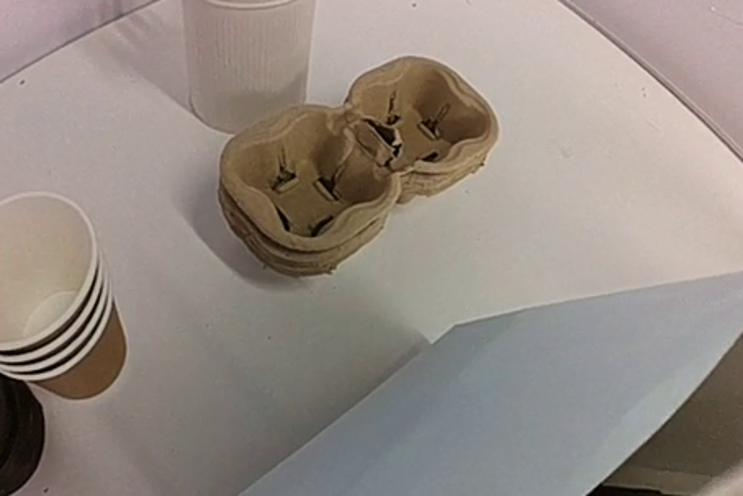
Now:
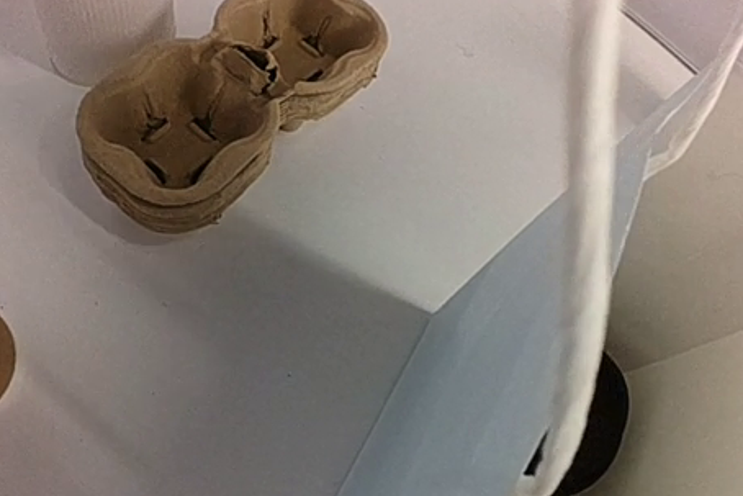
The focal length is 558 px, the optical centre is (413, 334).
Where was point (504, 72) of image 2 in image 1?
[596, 175]
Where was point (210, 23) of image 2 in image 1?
[343, 95]
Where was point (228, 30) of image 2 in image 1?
[360, 104]
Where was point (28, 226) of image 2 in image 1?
[153, 246]
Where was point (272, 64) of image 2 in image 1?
[398, 141]
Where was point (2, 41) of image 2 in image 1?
[145, 75]
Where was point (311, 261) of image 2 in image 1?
[407, 322]
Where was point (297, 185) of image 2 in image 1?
[402, 253]
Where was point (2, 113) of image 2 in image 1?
[140, 140]
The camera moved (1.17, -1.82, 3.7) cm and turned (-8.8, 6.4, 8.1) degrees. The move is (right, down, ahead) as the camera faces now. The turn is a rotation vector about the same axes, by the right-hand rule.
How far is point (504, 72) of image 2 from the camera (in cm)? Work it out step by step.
In image 1: (596, 175)
Lens distortion: too large to triangulate
Depth ≈ 45.8 cm
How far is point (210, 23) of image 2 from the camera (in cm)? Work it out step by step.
In image 1: (343, 95)
Lens distortion: too large to triangulate
Depth ≈ 38.7 cm
